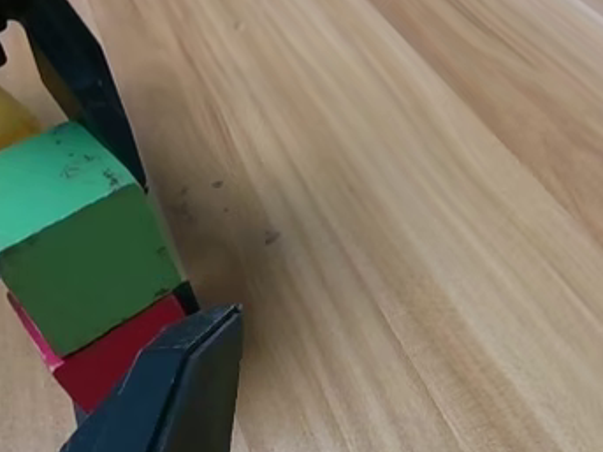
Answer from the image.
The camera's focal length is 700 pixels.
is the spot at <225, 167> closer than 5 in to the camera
Nope.
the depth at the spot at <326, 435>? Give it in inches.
8.1 in.
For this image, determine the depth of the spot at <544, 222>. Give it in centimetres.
25.1 cm.
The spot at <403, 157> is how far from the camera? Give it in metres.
0.291 m.
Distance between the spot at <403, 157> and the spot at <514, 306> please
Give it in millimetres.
90 mm.
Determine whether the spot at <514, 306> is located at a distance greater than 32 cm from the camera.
Nope.
